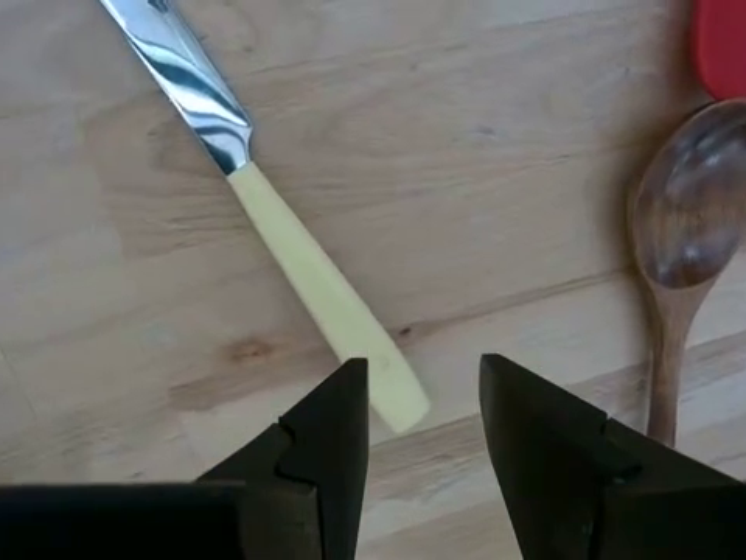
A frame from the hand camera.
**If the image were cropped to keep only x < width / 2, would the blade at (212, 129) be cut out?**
no

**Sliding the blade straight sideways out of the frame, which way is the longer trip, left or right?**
right

